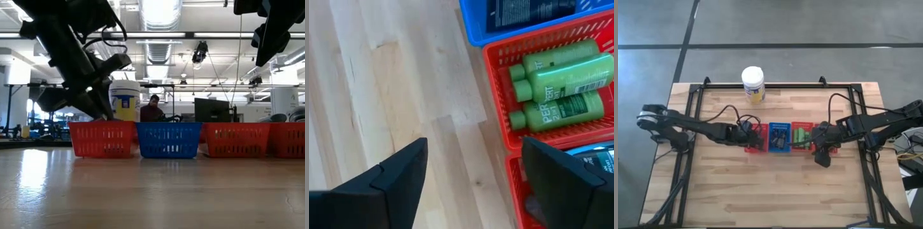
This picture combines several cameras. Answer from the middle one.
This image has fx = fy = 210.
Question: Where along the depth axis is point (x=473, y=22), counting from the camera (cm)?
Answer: 24.9cm

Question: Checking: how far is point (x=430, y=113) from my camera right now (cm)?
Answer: 27.8cm

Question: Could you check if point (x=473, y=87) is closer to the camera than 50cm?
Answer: yep

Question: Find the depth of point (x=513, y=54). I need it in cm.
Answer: 23.8cm

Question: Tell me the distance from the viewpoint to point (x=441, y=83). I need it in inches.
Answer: 10.9in

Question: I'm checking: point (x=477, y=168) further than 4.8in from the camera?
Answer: yep

